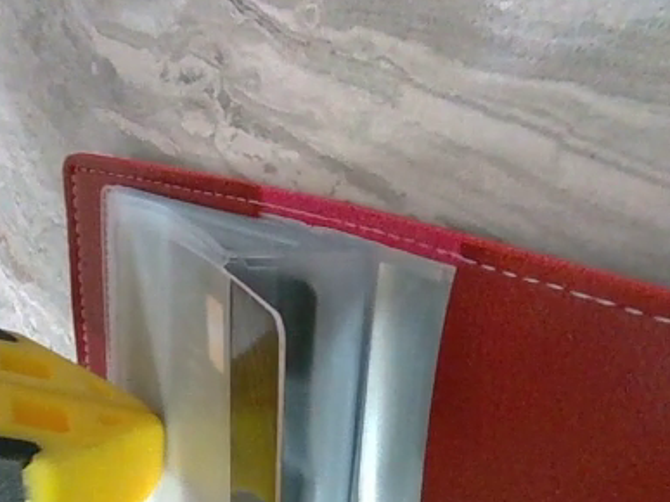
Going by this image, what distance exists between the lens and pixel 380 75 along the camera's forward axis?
10.1 cm

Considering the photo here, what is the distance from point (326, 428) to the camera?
106 mm

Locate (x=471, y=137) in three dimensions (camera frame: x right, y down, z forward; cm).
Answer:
(1.8, -1.5, 9.3)

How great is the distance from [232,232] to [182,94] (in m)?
0.034

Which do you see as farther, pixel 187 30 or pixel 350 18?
pixel 187 30

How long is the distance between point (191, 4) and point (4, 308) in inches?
5.31

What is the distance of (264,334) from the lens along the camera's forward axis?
0.100 m

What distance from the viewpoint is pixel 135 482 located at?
0.125 metres

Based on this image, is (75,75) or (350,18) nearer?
(350,18)

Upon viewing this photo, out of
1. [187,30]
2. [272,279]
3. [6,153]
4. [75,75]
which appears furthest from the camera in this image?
[6,153]

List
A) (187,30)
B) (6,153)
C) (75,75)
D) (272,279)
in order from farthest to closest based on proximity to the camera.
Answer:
(6,153), (75,75), (187,30), (272,279)

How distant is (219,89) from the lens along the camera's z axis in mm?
125

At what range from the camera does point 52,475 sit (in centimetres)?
10.0

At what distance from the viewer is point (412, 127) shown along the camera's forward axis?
0.323 feet

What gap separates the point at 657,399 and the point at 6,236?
186 millimetres

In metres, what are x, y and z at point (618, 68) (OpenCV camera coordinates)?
(0.031, -0.020, 0.080)

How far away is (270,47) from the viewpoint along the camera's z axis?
0.115 metres

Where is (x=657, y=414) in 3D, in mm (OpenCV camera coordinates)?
(36, 18, 78)

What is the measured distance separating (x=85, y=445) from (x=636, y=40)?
9.8 cm

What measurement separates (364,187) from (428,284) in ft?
0.063

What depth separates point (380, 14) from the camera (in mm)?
100

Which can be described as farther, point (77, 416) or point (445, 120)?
point (77, 416)

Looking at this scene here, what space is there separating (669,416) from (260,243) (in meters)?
0.064
